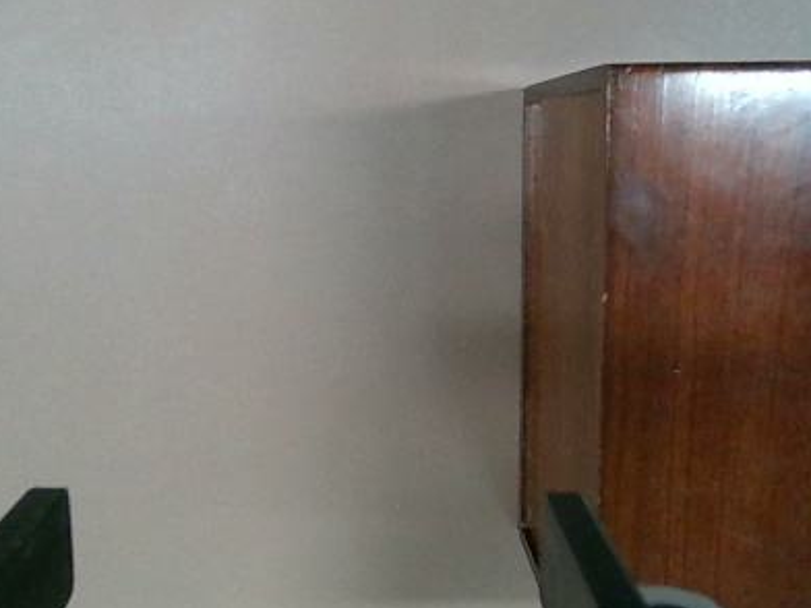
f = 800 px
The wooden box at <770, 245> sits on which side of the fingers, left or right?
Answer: right
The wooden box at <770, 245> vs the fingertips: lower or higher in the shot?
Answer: higher
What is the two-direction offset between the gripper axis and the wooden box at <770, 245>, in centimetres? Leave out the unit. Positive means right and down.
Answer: 21.3, -3.6
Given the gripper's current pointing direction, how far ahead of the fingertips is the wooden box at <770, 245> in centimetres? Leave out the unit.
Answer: 23.2
